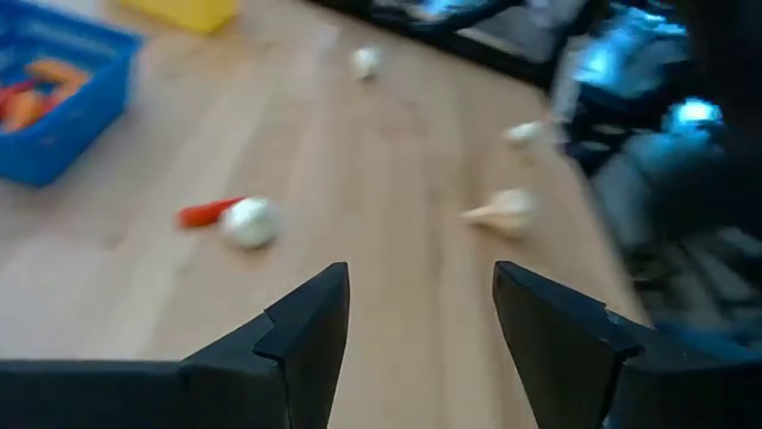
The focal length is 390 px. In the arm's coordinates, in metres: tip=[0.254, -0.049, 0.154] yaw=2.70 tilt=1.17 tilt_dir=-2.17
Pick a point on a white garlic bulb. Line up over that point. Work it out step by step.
White garlic bulb: pixel (250, 224)
Going straight down, the gripper lands: below the image
Gap right in the image ≈ -0.065 m
Gap up in the image ≈ 0.132 m
Image right, in the arm's axes = (cos(yaw), sin(yaw)) = (cos(2.70), sin(2.70)) = (-0.904, 0.427)
Image up, in the arm's axes = (-sin(yaw), cos(yaw)) = (-0.427, -0.904)
Move = gap right · image right + gap up · image up = -0.065 · (-0.904, 0.427) + 0.132 · (-0.427, -0.904) = (0.002, -0.147) m
Target = tip + move = (0.254, -0.049) + (0.002, -0.147) = (0.256, -0.196) m
Distance to move = √(0.002² + (-0.147)²) = 0.147 m
Already lined up (within 0.02 m)? 0.147 ≥ 0.02, so no
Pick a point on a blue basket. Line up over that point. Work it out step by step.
Blue basket: pixel (43, 33)
Going straight down, the gripper lands: below the image
Gap right in the image ≈ -0.272 m
Gap up in the image ≈ 0.273 m
Image right, in the arm's axes = (cos(yaw), sin(yaw)) = (cos(2.70), sin(2.70)) = (-0.904, 0.427)
Image up, in the arm's axes = (-sin(yaw), cos(yaw)) = (-0.427, -0.904)
Move = gap right · image right + gap up · image up = -0.272 · (-0.904, 0.427) + 0.273 · (-0.427, -0.904) = (0.129, -0.363) m
Target = tip + move = (0.254, -0.049) + (0.129, -0.363) = (0.383, -0.412) m
Distance to move = √(0.129² + (-0.363)²) = 0.385 m
Already lined up (within 0.02 m)? 0.385 ≥ 0.02, so no
